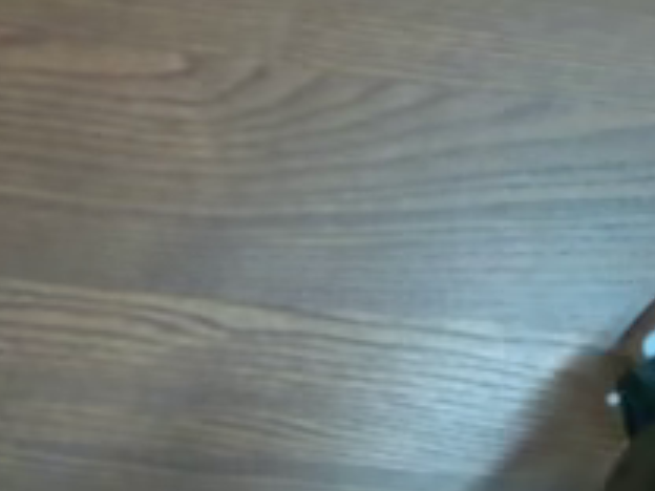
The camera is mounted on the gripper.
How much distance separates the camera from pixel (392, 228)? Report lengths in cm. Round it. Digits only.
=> 51
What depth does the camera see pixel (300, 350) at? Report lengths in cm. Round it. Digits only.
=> 50
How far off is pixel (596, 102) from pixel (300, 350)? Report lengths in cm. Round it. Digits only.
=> 20
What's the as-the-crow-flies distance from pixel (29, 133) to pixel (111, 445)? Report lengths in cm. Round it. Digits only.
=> 16
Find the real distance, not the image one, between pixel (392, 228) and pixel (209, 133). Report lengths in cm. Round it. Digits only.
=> 10
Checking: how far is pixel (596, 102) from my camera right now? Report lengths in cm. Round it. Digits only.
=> 52
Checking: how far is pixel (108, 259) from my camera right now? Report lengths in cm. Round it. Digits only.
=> 52
